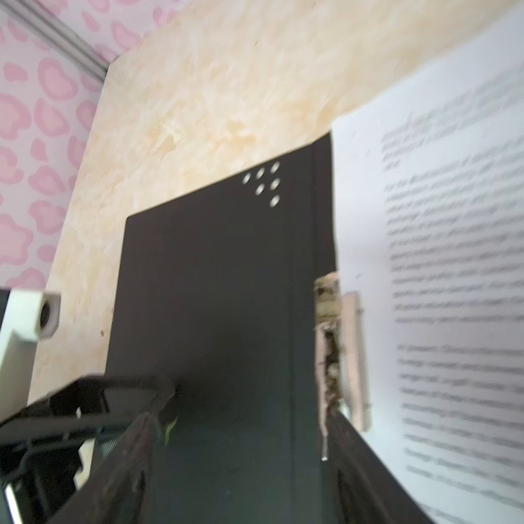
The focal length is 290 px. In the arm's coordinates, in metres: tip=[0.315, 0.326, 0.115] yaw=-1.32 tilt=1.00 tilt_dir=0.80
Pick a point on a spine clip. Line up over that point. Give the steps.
Spine clip: at (343, 345)
Going straight down, the gripper lands at: (344, 404)
Gap right in the image ≈ 0.004 m
Gap up in the image ≈ 0.031 m
Image right, in the arm's axes = (cos(yaw), sin(yaw)) = (cos(-1.32), sin(-1.32)) = (0.248, -0.969)
Image up, in the arm's axes = (-sin(yaw), cos(yaw)) = (0.969, 0.248)
Move = gap right × image right + gap up × image up = 0.004 × (0.248, -0.969) + 0.031 × (0.969, 0.248) = (0.031, 0.004) m
New position = tip + move = (0.315, 0.326) + (0.031, 0.004) = (0.346, 0.330) m
Distance to move = √(0.031² + 0.004²) = 0.031 m
Already lined up (within 0.02 m)? 0.031 ≥ 0.02, so no
